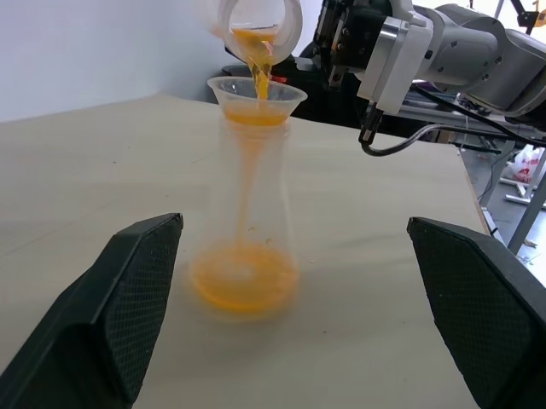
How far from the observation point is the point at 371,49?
22.7 centimetres

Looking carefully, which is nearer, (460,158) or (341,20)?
(341,20)

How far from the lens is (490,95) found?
0.869ft

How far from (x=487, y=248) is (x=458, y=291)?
12 millimetres

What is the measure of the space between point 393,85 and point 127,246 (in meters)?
0.195

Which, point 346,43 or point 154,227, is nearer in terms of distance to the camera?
point 154,227

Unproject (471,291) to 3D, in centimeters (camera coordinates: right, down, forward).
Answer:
(4.3, 1.9, 7.2)

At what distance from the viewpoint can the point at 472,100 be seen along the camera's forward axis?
0.278 m

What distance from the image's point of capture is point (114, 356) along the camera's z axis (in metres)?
0.061

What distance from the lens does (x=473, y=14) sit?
23.3 centimetres

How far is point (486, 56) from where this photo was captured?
0.794 feet

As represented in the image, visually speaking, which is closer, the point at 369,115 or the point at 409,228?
the point at 409,228

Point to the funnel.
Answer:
[256, 99]

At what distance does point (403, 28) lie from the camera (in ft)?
0.656

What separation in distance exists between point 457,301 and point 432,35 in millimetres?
208

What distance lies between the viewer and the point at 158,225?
0.085 meters

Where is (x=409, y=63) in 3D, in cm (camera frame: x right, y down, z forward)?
(8.3, -8.7, 20.3)

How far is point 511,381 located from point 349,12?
0.224m
